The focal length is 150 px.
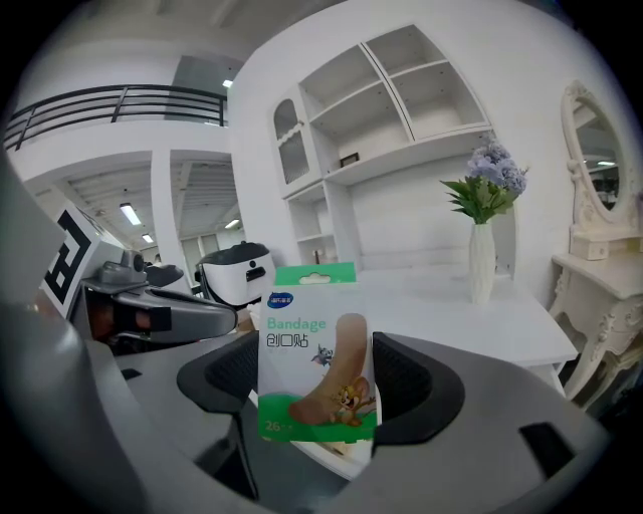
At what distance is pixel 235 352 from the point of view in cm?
6.0

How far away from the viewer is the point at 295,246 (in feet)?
2.891

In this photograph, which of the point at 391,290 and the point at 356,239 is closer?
the point at 391,290

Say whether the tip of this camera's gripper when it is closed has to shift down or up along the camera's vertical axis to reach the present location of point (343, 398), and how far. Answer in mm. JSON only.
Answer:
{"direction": "down", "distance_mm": 20}

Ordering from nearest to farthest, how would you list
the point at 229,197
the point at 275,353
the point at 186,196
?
the point at 275,353 → the point at 186,196 → the point at 229,197

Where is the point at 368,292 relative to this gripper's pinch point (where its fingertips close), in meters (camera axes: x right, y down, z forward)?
(0.193, 0.085, 0.461)

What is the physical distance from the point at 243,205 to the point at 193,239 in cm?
462.9

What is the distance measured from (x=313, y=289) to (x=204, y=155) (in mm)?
2283

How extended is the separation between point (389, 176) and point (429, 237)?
1.233ft

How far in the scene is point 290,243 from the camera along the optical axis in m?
1.259

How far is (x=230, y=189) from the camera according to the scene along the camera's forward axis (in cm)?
281.0

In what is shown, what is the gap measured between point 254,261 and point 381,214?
2.976 ft

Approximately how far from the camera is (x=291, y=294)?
0.092 meters

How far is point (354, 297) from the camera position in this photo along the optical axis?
92mm

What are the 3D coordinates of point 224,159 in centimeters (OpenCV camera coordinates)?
(-128.8, -132.3, 163.1)

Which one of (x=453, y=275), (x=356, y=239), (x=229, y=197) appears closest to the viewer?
(x=453, y=275)

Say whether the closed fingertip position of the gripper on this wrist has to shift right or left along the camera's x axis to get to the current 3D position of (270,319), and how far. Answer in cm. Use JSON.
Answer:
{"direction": "left", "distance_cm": 2.3}

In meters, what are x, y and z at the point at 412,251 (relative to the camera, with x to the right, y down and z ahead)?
(0.483, -0.030, 0.724)

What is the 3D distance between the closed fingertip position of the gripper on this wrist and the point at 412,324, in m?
0.343

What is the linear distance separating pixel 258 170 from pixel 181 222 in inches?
159.20

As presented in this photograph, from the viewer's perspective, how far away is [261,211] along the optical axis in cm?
140.4

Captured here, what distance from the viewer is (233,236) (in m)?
4.717

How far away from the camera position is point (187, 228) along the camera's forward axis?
3917 millimetres

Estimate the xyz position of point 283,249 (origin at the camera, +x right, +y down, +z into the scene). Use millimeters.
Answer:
(-327, -70, 1336)

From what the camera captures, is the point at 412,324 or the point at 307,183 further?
the point at 307,183

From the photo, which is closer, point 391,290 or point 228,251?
point 391,290

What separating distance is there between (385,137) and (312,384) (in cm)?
97.3
